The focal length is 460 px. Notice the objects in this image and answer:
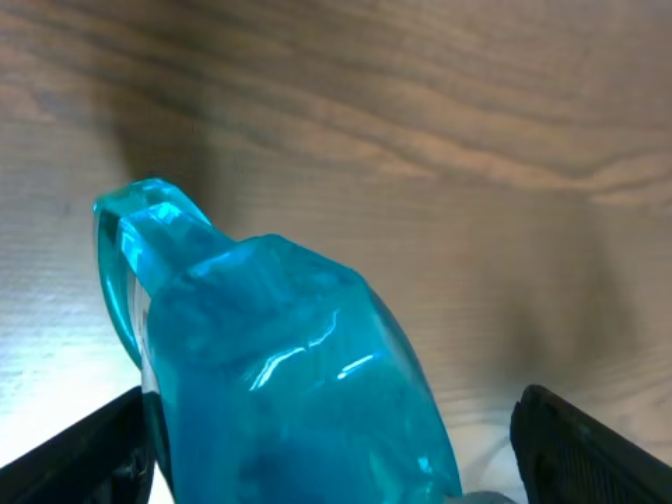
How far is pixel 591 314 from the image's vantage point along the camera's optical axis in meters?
0.359

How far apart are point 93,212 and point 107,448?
5.79 inches

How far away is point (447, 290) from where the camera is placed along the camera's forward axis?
0.293m

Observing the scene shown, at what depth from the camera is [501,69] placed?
11.08 inches

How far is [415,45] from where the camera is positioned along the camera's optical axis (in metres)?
0.254

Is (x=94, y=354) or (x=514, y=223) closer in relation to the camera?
(x=94, y=354)

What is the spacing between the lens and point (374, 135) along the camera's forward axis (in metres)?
0.252

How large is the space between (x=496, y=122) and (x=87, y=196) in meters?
0.236

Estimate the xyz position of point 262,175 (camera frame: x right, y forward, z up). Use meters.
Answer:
(-0.037, 0.230, 0.039)

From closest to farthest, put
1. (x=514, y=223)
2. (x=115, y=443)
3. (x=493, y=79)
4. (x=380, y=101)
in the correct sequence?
(x=115, y=443) → (x=380, y=101) → (x=493, y=79) → (x=514, y=223)

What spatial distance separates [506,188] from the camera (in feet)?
0.983

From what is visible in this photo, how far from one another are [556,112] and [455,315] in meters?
0.153

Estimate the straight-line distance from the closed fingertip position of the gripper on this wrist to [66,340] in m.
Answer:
0.163

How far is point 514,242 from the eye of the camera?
0.311 m

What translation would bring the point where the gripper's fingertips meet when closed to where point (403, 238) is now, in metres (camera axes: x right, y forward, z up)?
(0.043, 0.177, 0.042)

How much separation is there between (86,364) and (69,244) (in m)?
0.058

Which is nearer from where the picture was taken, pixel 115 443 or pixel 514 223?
pixel 115 443

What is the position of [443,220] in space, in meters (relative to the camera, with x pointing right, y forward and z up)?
(0.066, 0.282, 0.019)

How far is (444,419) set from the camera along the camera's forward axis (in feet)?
1.025

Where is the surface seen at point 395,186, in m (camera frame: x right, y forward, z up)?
(0.034, 0.264, 0.038)

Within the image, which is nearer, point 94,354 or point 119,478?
point 119,478

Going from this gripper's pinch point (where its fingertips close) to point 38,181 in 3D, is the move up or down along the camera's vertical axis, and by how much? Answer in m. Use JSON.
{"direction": "up", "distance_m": 0.064}

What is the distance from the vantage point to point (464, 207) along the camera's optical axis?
0.288 metres

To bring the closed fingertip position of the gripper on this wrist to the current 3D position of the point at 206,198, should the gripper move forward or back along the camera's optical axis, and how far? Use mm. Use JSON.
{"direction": "forward", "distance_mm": 125}

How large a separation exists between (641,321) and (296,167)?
33.8 cm

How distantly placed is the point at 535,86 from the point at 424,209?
113 millimetres

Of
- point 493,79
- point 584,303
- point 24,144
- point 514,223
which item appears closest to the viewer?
point 24,144
